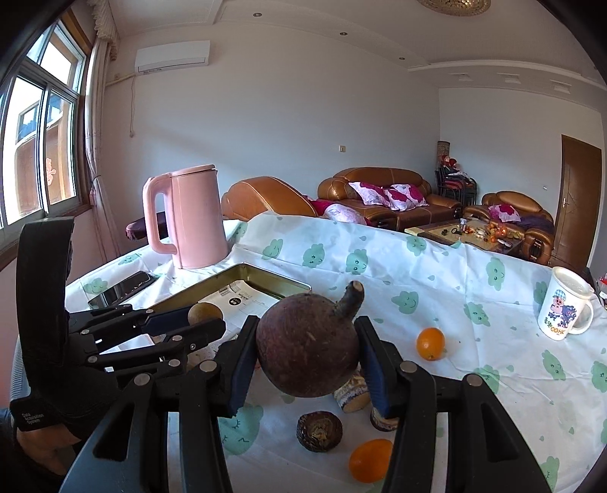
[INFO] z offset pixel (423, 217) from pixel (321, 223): 2.00 m.
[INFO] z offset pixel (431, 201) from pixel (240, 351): 2.97 m.
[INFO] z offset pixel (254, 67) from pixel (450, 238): 0.38 m.
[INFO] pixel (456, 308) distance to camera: 0.31 m.
